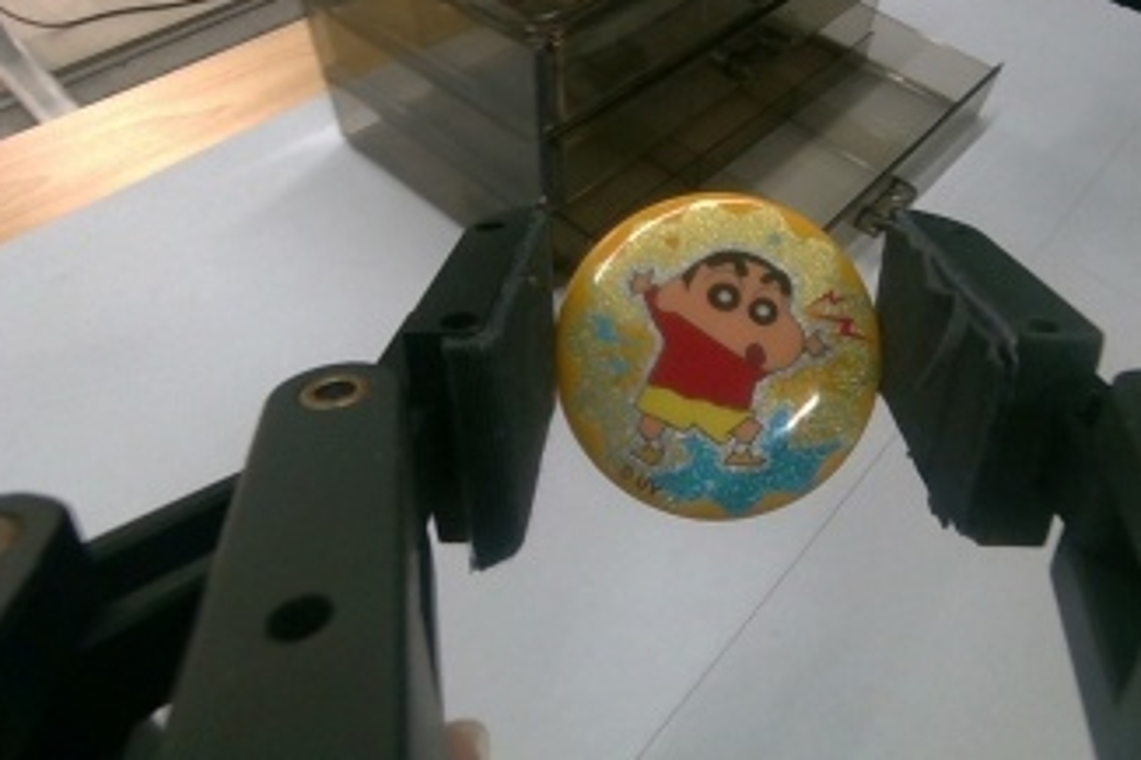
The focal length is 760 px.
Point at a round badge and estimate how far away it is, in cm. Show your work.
Pixel: (719, 344)
Endpoints: (717, 194), (717, 516)
Span in the image = 516 − 194 = 322 px
Physical span ≈ 4.1 cm
Distance from the camera = focal length × physical span / span in the image = 760 × 4.1 / 322 = 9.7 cm
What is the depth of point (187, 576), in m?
0.069
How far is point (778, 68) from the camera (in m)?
0.339
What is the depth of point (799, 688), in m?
0.207
